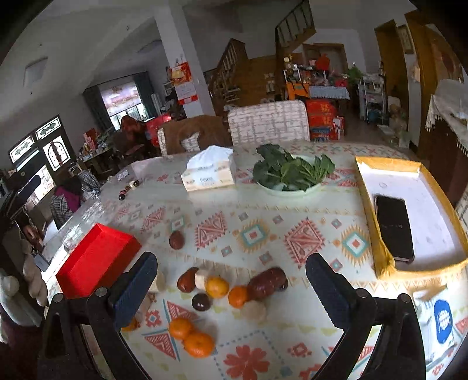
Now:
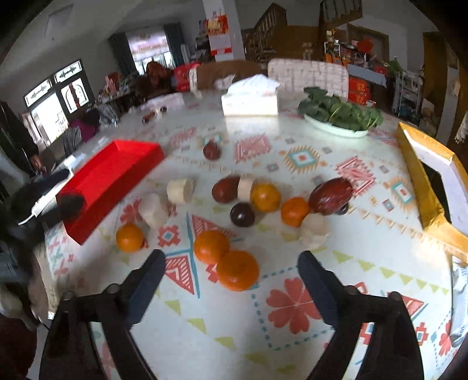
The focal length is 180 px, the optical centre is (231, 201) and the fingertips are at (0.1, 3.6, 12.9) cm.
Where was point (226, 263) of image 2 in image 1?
[189, 342]
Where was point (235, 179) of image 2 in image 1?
[193, 272]
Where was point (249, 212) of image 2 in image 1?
[204, 301]
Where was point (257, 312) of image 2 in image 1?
[218, 369]
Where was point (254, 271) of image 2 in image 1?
[210, 345]
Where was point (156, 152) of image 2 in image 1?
[132, 243]
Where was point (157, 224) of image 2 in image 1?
[144, 309]
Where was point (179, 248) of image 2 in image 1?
[161, 327]
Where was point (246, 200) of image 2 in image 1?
[203, 291]
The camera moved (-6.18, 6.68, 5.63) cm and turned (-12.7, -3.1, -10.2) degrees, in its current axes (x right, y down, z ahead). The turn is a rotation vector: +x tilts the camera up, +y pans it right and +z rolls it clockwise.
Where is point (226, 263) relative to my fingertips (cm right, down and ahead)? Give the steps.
Match in image 1: (189, 342)
Lens distortion: too large to triangulate
Depth ≈ 14.0 cm
Right of the camera ≈ -0.4 cm
Down from the camera ≈ 5.1 cm
Offset = (right, down, depth) − fingertips = (-0.4, 5.1, 14.0) − (0.1, 3.6, 12.9) = (-0.5, 1.5, 1.1) cm
Is that point where the fingertips would close? maybe
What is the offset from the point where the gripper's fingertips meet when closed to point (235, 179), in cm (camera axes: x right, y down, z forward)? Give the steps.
Match in image 1: (193, 272)
Lens distortion: too large to triangulate
Depth ≈ 21.7 cm
Right of the camera = (x − centre x) × depth ÷ focal length = (235 − 231) × 21.7 ÷ 180 = 0.5 cm
Down from the camera = (y − centre y) × depth ÷ focal length = (179 − 201) × 21.7 ÷ 180 = -2.7 cm
Offset = (right, down, depth) − fingertips = (0.5, -2.7, 21.7) − (0.1, 3.6, 12.9) = (0.4, -6.3, 8.8) cm
Is that point where the fingertips would close? no
